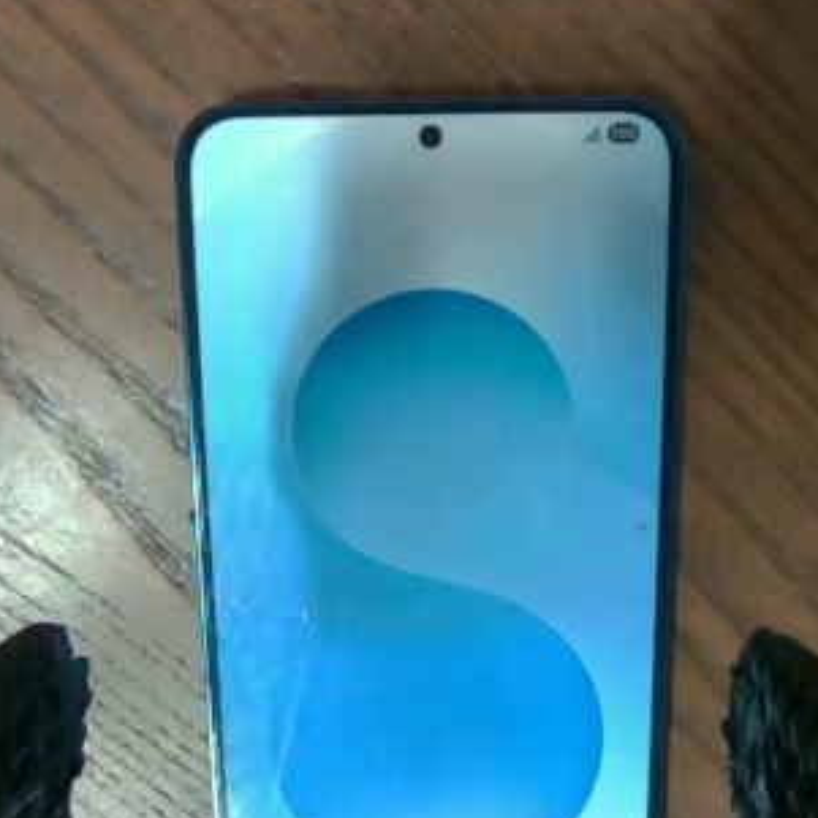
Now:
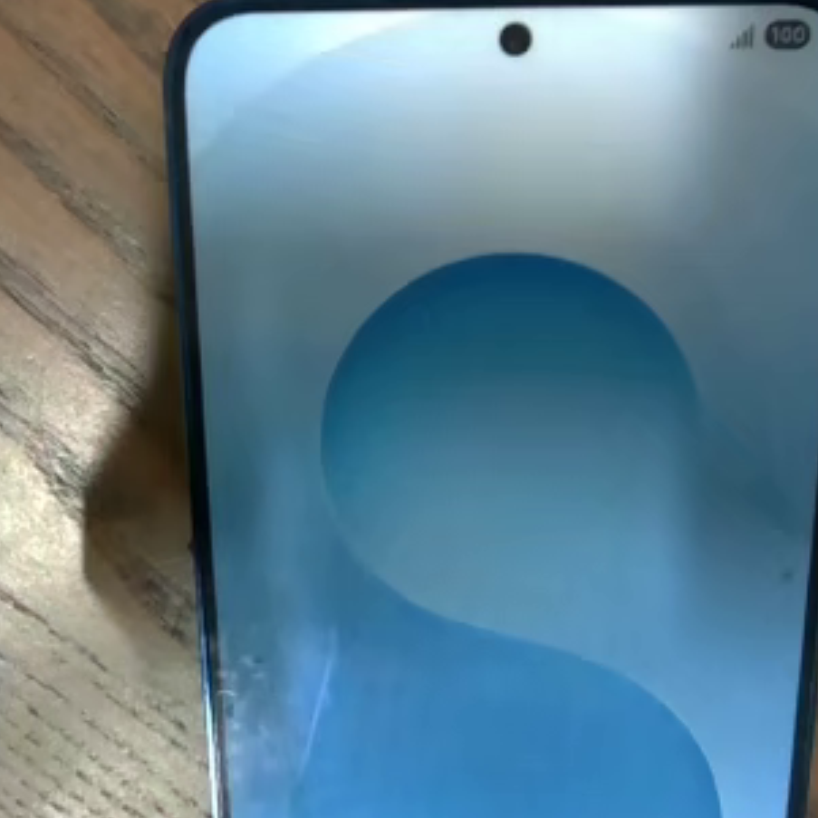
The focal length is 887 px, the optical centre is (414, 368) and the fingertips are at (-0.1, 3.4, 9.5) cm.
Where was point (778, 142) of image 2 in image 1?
[619, 208]
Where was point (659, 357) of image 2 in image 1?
[542, 363]
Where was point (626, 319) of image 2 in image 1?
[517, 336]
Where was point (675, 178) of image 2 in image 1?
[548, 234]
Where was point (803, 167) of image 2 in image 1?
[637, 226]
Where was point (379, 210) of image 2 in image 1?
[334, 259]
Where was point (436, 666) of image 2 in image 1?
[387, 608]
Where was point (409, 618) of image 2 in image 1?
[364, 568]
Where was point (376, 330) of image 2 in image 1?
[334, 345]
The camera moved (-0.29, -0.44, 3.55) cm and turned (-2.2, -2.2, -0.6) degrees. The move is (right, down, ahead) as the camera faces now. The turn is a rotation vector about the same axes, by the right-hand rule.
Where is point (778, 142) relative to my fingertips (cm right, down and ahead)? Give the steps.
Same point in image 1: (619, 208)
Lens distortion: small
With the camera's turn undone = (619, 208) rotated by (2.2, 2.2, 0.6) degrees = (659, 173)
Parallax in x = 659 − 778 = -119 px
Pixels from centre = 659 − 414 = 245 px
Depth = (focal length × move right − pixels from centre × move ahead) ÷ parallax = (887 × (-0.29) − 245 × 3.55) ÷ (-119) = (-257.23 − 869.75) ÷ (-119) = -1126.98 ÷ (-119) = 9.5 cm
Right of the camera = (x − centre x) × depth ÷ focal length = (778 − 414) × 9.5 ÷ 887 = 3.9 cm
Down from the camera = (y − centre y) × depth ÷ focal length = (142 − 368) × 9.5 ÷ 887 = -2.4 cm
Offset = (right, down, depth) − fingertips = (3.9, -2.4, 9.5) − (-0.1, 3.4, 9.5) = (4.0, -5.8, 0.0) cm
If I closed now, would that point be between the fingertips? no
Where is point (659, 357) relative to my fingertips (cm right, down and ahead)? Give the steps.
Same point in image 1: (542, 363)
Lens distortion: small
With the camera's turn undone = (542, 363) rotated by (2.2, 2.2, 0.6) degrees = (577, 330)
Parallax in x = 577 − 659 = -82 px
Pixels from centre = 577 − 414 = 163 px
Depth = (focal length × move right − pixels from centre × move ahead) ÷ parallax = (887 × (-0.29) − 163 × 3.55) ÷ (-82) = (-257.23 − 578.65) ÷ (-82) = -835.88 ÷ (-82) = 10.2 cm
Right of the camera = (x − centre x) × depth ÷ focal length = (659 − 414) × 10.2 ÷ 887 = 2.8 cm
Down from the camera = (y − centre y) × depth ÷ focal length = (357 − 368) × 10.2 ÷ 887 = -0.1 cm
Offset = (right, down, depth) − fingertips = (2.8, -0.1, 10.2) − (-0.1, 3.4, 9.5) = (2.9, -3.5, 0.7) cm
If I closed now, would that point be between the fingertips? no
